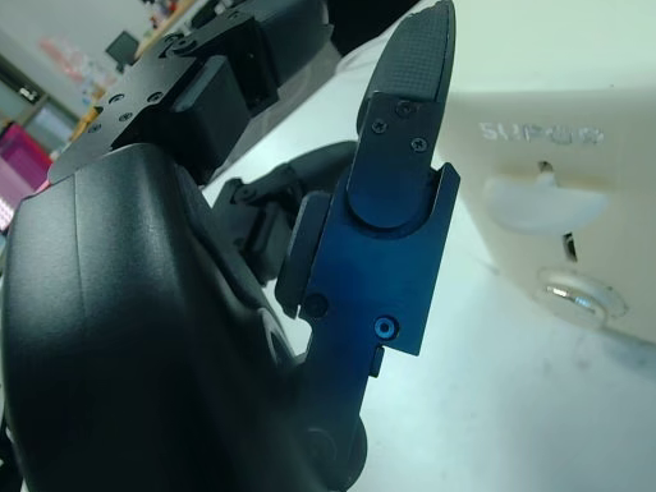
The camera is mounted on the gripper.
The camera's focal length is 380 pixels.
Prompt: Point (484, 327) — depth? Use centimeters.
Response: around 16.2 centimetres

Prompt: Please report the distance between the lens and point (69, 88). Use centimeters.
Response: around 298.7 centimetres

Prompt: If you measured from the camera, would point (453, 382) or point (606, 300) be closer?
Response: point (606, 300)

